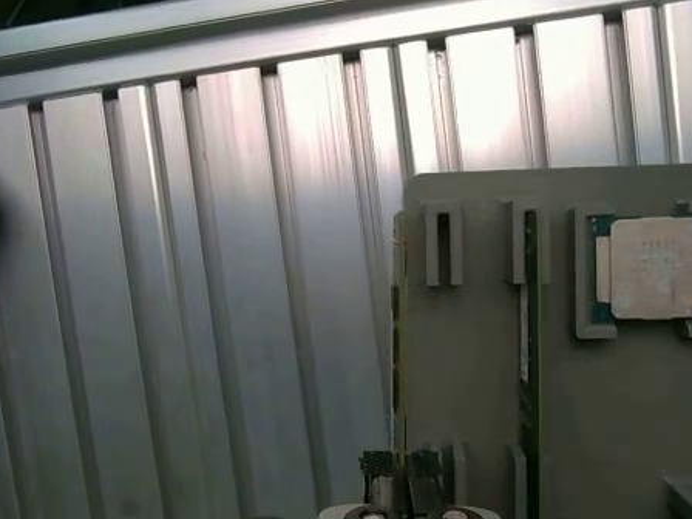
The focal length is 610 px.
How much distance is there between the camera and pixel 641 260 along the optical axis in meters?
0.253

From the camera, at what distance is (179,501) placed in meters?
0.306

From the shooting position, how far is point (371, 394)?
0.292 m

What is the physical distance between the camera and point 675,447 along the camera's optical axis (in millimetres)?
268

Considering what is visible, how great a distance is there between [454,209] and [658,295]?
0.094 metres

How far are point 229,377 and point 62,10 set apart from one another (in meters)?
1.159

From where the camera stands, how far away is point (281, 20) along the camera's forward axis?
292mm

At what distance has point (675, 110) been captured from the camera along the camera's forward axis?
27.2 centimetres

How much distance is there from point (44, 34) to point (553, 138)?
0.825 feet

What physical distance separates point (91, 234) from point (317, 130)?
0.124 metres

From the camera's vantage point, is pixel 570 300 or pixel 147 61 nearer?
pixel 570 300

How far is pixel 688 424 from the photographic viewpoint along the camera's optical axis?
0.877ft

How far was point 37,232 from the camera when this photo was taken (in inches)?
12.19

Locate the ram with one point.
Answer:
[397, 351]

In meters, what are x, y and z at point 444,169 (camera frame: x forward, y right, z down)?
(0.285, 0.046, -0.042)

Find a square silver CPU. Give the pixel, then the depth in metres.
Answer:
(654, 269), 0.253 metres

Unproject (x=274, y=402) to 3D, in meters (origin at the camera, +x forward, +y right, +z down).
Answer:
(0.299, -0.035, 0.071)

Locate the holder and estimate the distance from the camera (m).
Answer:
[484, 411], 0.276 m

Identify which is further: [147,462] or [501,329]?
[147,462]
